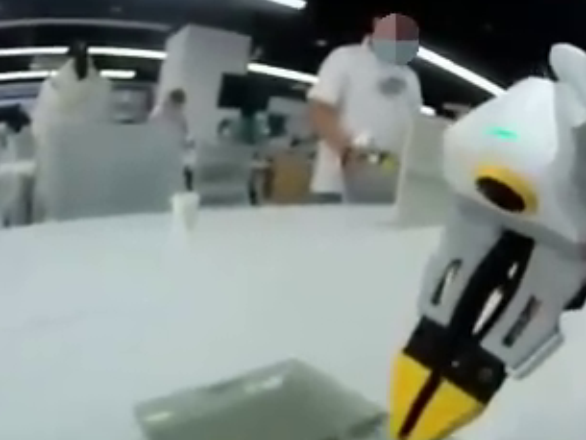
Q1. From the viewpoint of this shot, is pixel 487,189 under 6 cm away? Yes or no?
A1. No

Q2. Give the depth of pixel 440,87 relative to the camera. A rough figure will do.
A2. 487 cm

Q3. What depth does the camera see pixel 512,241 at? A rough figure will do.
A3. 18 cm

Q4. Which is the more distant of pixel 308,427 and pixel 342,162?
A4. Pixel 342,162

Q5. Camera-to-pixel 262,24 range? A rough figure will do.
A5. 506 cm

Q6. Give me the range from the camera to pixel 485,212. A rough figure will do.
A6. 18 cm

